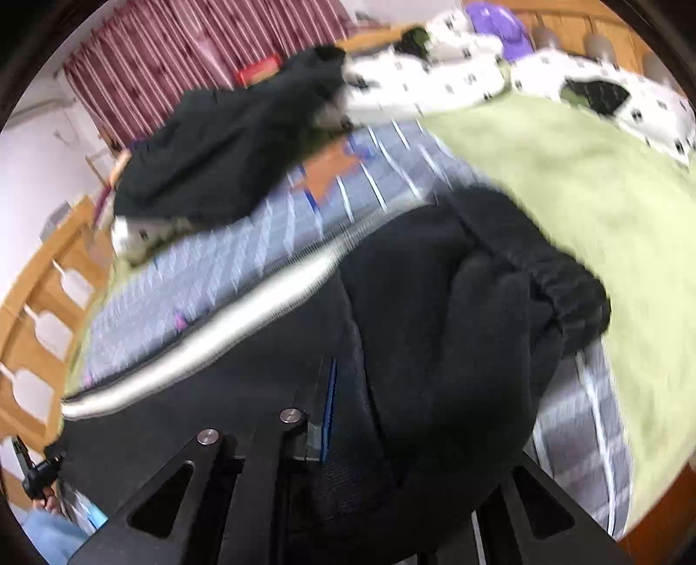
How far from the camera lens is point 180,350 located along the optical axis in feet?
0.923

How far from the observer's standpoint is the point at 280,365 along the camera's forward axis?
20.2cm

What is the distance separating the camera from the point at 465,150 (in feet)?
1.041

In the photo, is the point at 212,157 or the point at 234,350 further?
the point at 212,157

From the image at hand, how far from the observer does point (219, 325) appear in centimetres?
27.9

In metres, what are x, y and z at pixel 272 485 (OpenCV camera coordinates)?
(-0.018, 0.043, 0.047)

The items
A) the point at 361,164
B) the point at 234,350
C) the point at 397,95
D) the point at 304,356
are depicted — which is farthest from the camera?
the point at 397,95

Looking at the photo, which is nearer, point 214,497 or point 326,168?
point 214,497

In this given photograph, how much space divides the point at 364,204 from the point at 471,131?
0.825 feet

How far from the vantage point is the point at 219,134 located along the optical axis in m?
0.373

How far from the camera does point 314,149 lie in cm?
52.8

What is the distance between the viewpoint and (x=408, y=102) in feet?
1.542

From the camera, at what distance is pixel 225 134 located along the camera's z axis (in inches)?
14.61

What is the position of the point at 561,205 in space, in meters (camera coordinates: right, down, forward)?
(0.207, -0.090, 0.194)

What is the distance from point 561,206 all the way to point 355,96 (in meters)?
0.505

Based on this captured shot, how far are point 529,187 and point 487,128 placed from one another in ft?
0.694

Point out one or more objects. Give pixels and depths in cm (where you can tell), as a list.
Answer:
- pants [435, 326]
- elastic waistband [561, 278]
- black garment [226, 144]: 38.0 cm

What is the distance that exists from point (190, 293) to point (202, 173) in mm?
226
